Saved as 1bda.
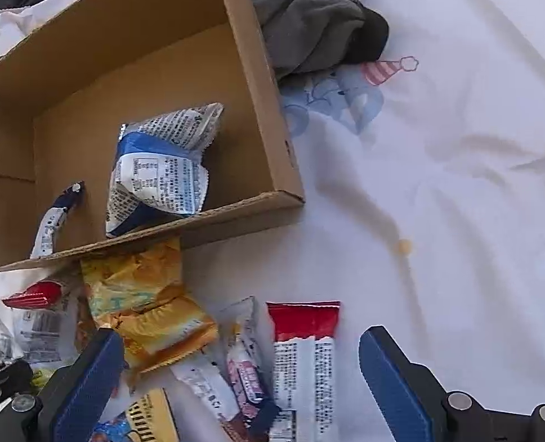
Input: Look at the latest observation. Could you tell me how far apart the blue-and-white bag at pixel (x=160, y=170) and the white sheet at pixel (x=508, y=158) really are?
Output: 0.239 meters.
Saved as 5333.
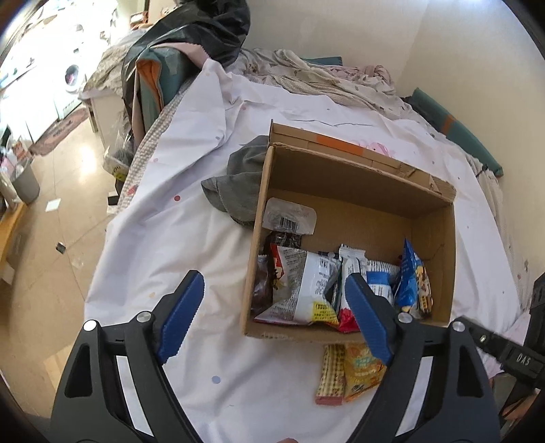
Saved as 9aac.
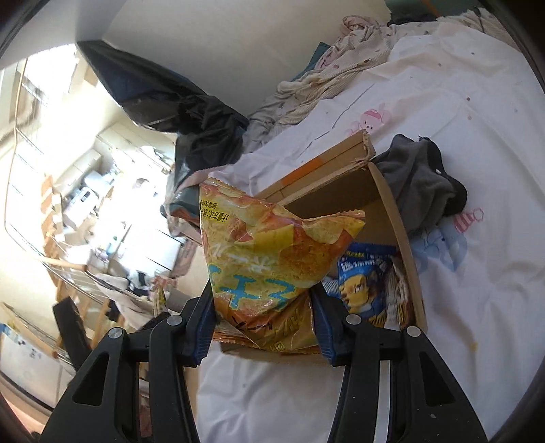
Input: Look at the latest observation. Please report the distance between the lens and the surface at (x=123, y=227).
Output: 2.376 meters.
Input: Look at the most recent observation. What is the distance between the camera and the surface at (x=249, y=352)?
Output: 0.264 meters.
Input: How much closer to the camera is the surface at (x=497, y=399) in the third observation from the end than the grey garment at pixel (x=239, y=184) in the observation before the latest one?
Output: 0.171 meters.
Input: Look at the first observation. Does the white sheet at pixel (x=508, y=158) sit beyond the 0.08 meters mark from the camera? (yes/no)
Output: Yes.
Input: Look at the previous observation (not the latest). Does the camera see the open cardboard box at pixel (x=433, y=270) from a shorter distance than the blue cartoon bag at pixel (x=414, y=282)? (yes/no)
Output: No.
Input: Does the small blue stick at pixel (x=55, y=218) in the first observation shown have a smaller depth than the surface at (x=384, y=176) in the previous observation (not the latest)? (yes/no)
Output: No.
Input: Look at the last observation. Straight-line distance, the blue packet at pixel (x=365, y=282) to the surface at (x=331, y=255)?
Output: 0.134 meters.
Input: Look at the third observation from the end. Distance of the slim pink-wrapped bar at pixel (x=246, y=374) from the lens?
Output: 0.177 meters.
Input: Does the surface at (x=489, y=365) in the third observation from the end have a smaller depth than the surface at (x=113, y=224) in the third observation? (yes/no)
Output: Yes.
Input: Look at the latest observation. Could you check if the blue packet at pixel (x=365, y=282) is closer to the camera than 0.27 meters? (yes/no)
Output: Yes.
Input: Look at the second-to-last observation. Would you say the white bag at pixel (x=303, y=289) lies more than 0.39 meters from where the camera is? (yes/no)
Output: No.
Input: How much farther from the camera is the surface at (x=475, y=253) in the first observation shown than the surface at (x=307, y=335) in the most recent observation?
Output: 0.095 meters.
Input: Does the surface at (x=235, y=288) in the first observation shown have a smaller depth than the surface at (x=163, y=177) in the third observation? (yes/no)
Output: Yes.
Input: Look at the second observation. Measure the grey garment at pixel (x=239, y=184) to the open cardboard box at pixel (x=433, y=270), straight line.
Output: 0.336 meters.
